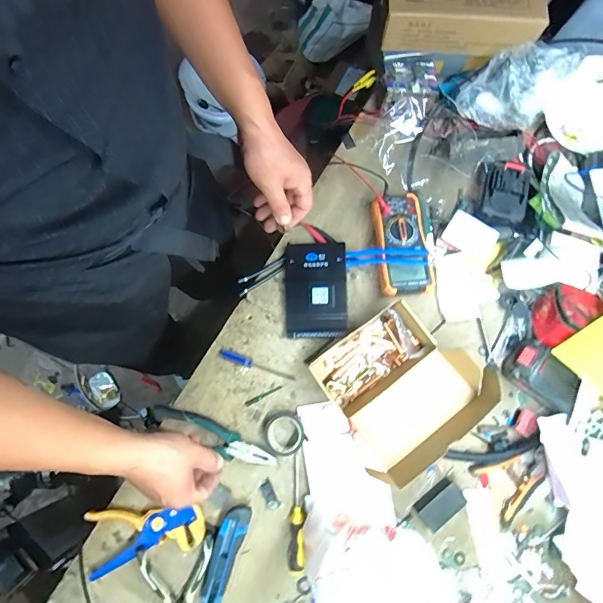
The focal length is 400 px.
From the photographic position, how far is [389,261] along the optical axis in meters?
0.649

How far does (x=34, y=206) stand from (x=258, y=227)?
3.748 ft

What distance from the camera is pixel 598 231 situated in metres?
0.632

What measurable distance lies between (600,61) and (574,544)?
0.795 m

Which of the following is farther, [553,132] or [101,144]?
[553,132]

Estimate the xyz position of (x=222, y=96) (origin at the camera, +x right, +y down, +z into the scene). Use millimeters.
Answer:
(-92, -240, 461)

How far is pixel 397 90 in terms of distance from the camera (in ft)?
2.252

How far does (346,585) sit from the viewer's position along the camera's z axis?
0.472 meters

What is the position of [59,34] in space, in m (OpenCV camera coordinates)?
(-0.145, -0.161, 0.239)

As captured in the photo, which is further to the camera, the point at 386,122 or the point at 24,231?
the point at 386,122

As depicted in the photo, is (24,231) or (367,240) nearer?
(24,231)

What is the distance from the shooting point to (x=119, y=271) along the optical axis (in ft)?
1.429

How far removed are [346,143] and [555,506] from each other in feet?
2.288

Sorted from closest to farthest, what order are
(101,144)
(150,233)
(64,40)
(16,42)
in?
(16,42) < (64,40) < (101,144) < (150,233)

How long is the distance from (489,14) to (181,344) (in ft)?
3.706

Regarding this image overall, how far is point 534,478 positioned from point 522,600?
0.171 m

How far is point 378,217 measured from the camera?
2.200 feet

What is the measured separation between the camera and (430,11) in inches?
24.26

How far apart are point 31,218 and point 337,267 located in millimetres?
446

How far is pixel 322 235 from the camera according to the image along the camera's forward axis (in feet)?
2.282

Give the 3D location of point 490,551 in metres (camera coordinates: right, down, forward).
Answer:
(0.289, 0.380, 0.608)

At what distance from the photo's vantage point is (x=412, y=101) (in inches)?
26.99

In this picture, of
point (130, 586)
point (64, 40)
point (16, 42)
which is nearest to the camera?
point (16, 42)
